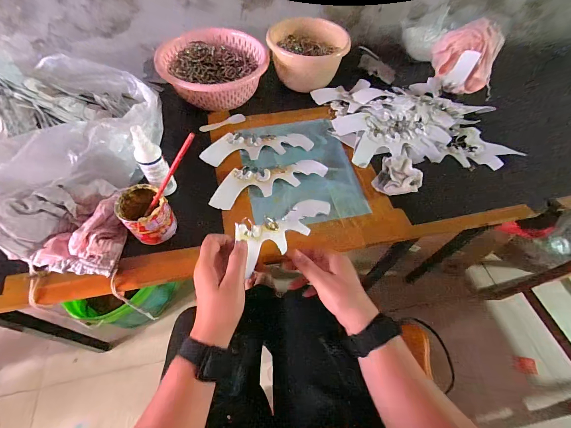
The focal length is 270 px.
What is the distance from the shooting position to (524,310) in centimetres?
94.2

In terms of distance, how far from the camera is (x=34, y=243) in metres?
0.374

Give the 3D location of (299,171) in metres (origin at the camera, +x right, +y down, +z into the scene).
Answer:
(0.026, -0.079, 0.508)

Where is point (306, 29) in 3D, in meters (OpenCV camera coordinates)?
(0.048, -0.420, 0.622)

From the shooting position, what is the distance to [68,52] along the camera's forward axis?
0.629m

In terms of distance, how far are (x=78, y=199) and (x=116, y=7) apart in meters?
0.483

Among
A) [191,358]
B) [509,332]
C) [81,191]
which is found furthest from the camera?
[509,332]

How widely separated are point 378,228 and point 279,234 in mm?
178

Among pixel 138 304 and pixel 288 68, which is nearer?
pixel 288 68

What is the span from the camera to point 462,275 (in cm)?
105.1

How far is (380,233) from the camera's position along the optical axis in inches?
18.41

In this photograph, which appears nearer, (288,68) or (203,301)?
(203,301)

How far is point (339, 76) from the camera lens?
2.164ft

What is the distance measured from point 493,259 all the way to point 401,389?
94.8 cm

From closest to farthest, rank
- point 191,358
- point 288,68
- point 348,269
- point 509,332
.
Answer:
point 191,358, point 348,269, point 288,68, point 509,332

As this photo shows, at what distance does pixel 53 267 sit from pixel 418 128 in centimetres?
66.1

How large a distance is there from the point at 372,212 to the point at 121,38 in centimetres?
69.4

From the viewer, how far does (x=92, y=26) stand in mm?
609

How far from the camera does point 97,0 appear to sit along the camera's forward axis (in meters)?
0.581

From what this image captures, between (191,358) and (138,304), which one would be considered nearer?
(191,358)

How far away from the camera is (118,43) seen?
0.645 m

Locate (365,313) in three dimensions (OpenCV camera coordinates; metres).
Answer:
(0.096, 0.119, 0.330)

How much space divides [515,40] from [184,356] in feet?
4.069
